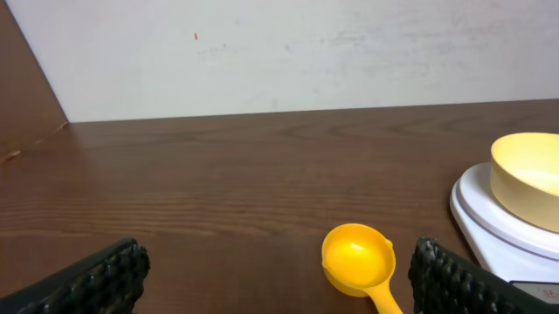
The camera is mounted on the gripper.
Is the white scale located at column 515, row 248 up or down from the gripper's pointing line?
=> Shift down.
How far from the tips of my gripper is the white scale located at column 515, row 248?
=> About 26.4 centimetres.
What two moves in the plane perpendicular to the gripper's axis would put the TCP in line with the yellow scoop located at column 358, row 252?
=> Go 7.9 centimetres right and 14.1 centimetres down.
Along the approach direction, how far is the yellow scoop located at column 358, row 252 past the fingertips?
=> 14.5 centimetres from the fingertips.
